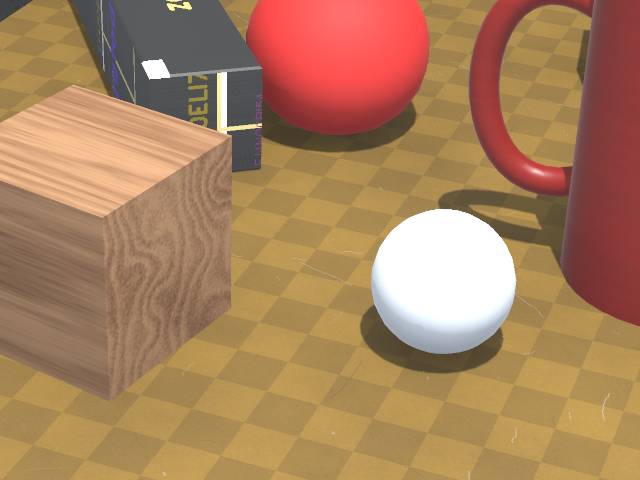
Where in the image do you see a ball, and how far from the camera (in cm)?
[443,281], 44.7 cm

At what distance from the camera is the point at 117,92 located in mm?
612

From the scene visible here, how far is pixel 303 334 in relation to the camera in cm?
48.0

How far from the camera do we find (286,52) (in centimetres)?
56.3

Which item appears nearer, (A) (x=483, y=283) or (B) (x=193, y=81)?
(A) (x=483, y=283)

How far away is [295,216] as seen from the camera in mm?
543

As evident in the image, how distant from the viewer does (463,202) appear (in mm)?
556

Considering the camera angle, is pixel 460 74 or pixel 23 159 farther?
pixel 460 74

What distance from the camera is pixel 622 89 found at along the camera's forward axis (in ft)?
1.52

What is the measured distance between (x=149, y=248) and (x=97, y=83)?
8.05 inches

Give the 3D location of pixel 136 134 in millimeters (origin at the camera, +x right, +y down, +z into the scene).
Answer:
(-53, -31, 460)

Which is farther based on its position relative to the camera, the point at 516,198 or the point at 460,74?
the point at 460,74

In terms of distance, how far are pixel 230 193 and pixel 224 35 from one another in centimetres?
12.0

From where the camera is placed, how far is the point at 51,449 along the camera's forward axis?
1.403 feet

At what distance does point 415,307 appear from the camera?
0.45 m

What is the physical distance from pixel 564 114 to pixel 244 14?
0.16 m

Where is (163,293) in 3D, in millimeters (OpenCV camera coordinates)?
(-45, 15, 455)

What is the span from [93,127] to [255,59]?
0.11m
